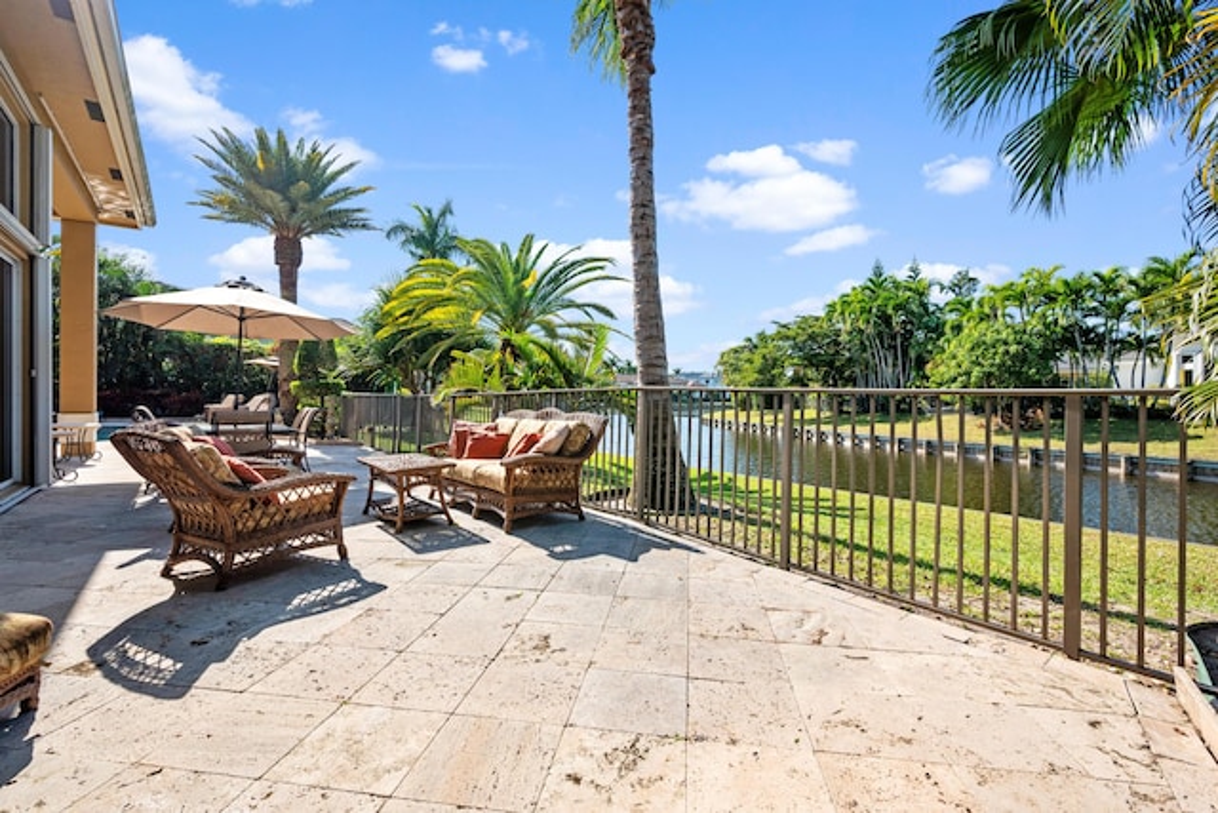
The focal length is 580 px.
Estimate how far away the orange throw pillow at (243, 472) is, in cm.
354.1
